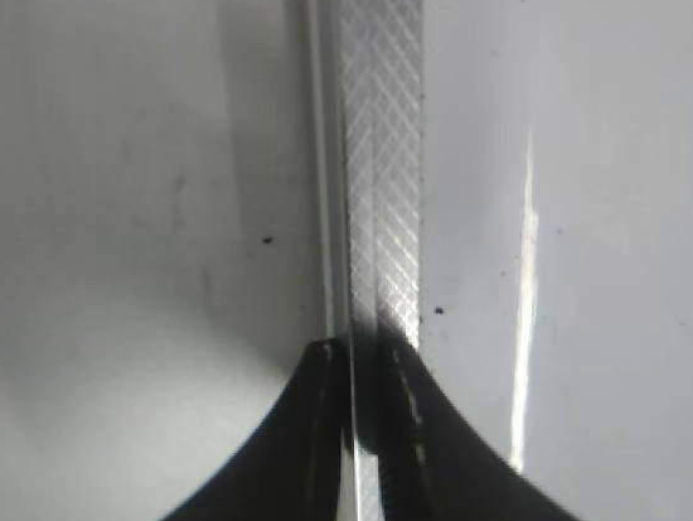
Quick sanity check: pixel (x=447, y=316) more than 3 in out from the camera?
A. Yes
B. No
A
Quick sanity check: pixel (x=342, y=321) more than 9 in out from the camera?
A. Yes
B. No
B
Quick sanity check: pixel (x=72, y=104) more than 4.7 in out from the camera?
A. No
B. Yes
A
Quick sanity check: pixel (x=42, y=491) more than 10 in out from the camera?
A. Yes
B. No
B
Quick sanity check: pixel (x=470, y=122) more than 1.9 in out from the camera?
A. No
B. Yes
B
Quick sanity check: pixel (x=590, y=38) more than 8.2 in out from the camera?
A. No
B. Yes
A
